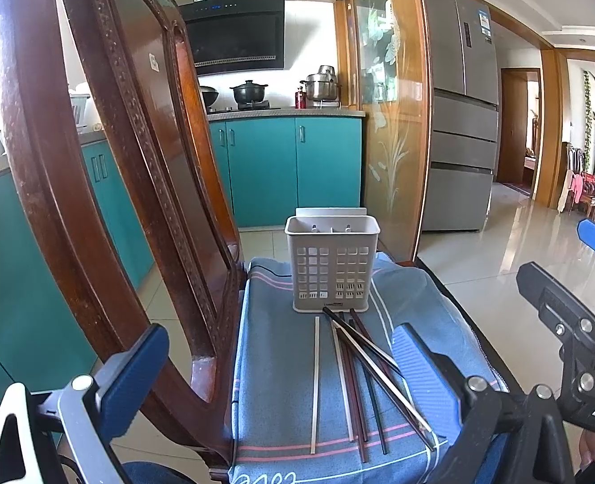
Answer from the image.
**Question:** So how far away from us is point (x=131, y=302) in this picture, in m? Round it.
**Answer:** Maybe 0.14 m.

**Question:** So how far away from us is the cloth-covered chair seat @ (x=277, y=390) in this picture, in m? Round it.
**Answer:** Maybe 0.32 m.

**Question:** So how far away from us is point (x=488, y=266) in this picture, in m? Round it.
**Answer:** Maybe 1.44 m.

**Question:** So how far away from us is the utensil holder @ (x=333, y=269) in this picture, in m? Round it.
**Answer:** Maybe 0.44 m.

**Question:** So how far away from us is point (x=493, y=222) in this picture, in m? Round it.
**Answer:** Maybe 2.09 m.

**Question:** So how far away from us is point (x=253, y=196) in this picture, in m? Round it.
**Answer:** Maybe 1.73 m.

